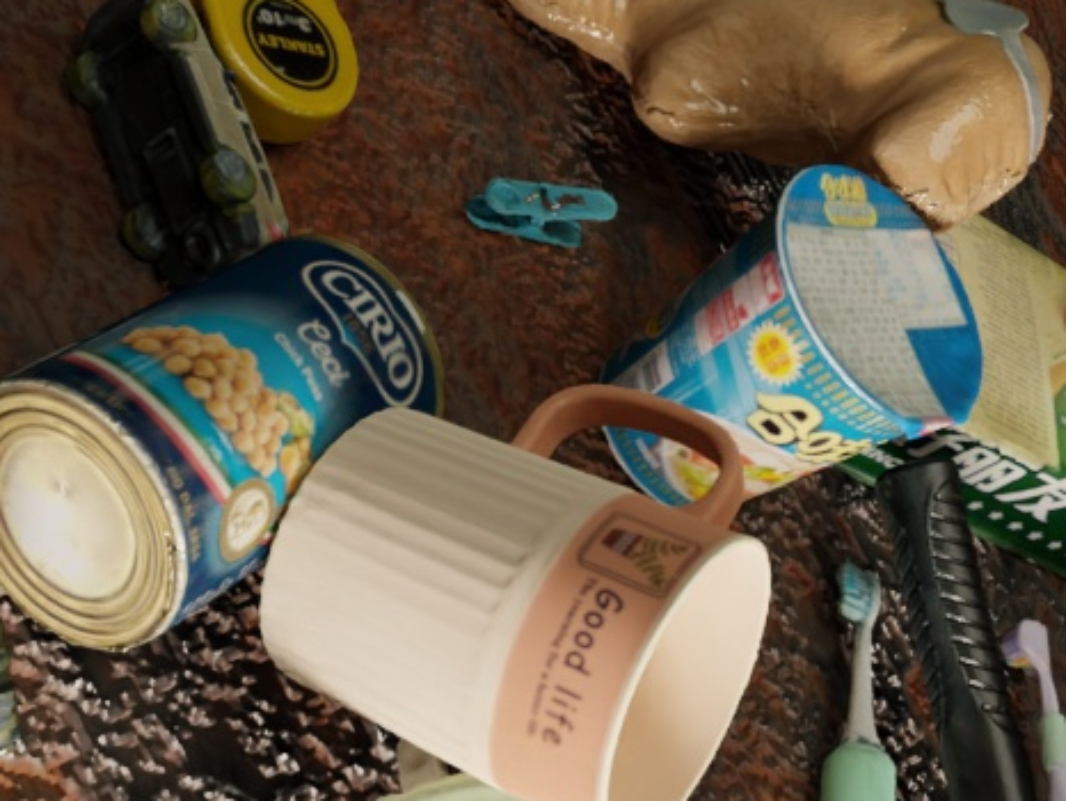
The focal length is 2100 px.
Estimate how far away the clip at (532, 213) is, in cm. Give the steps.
Edges: (465, 203), (611, 219)
Physical span ≈ 5.1 cm
Span in pixels = √((611 − 465)² + (219 − 203)²) = 147 px
Depth = focal length × physical span / span in pixels = 2100 × 5.1 / 147 = 72.9 cm
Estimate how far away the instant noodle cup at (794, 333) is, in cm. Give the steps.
Edges: (606, 432), (971, 304)
Physical span ≈ 13.3 cm
Span in pixels = √((971 − 606)² + (432 − 304)²) = 387 px
Depth = focal length × physical span / span in pixels = 2100 × 13.3 / 387 = 72.2 cm
